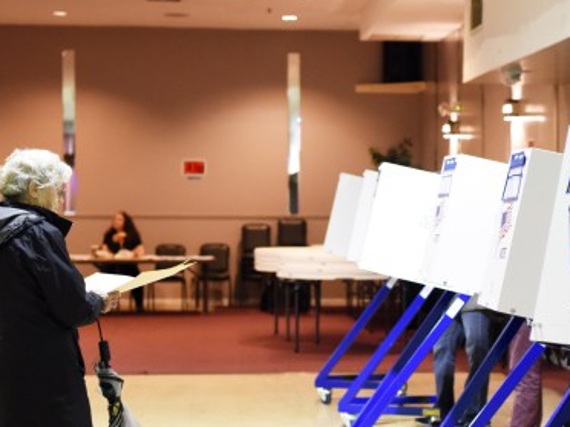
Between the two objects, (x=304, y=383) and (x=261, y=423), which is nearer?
(x=261, y=423)

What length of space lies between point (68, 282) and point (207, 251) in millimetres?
12718

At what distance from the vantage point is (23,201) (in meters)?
4.42

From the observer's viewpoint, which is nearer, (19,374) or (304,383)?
(19,374)

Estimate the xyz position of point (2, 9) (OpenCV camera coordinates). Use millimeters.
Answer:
(-3273, -2363, 15921)

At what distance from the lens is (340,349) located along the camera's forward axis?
8.77m

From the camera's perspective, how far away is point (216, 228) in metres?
17.4

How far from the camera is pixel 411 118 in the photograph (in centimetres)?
1756

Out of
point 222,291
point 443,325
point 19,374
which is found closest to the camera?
point 19,374

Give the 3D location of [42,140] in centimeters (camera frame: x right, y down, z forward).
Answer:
(-310, -94, 1747)

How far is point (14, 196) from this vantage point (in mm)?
4413

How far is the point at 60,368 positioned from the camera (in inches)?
169

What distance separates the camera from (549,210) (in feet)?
15.7

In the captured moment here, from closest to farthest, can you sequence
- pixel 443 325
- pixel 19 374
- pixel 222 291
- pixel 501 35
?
pixel 19 374 < pixel 443 325 < pixel 501 35 < pixel 222 291

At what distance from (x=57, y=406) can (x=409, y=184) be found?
3.34 m

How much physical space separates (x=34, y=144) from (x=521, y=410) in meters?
12.2

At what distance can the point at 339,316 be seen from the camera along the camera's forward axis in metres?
15.6

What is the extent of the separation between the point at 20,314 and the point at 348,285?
12.2m

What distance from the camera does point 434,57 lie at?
16.4 m

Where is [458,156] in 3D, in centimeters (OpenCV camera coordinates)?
(77, -25, 596)

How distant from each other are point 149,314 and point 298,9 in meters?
3.99

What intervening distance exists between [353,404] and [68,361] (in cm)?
413

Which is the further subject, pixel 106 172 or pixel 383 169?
pixel 106 172
